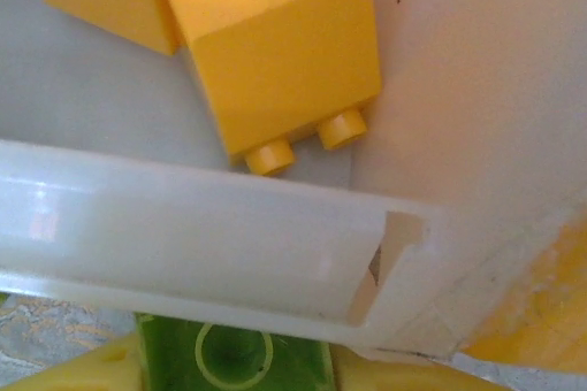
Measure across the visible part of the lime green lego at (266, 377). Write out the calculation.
True size ≈ 3.0 cm
Edge pixels: (144, 390), (333, 370)
Apparent size = √((333 − 144)² + (390 − 370)²) = 190 px
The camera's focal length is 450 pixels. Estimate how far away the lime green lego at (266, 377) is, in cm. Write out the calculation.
Distance from the camera = focal length × true size / apparent size = 450 × 3.0 / 190 = 7.1 cm
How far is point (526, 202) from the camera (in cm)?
4.3
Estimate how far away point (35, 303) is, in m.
0.097
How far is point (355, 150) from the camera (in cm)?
9.2
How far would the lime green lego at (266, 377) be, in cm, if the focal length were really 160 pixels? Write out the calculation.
Distance from the camera = focal length × true size / apparent size = 160 × 3.0 / 190 = 2.5 cm
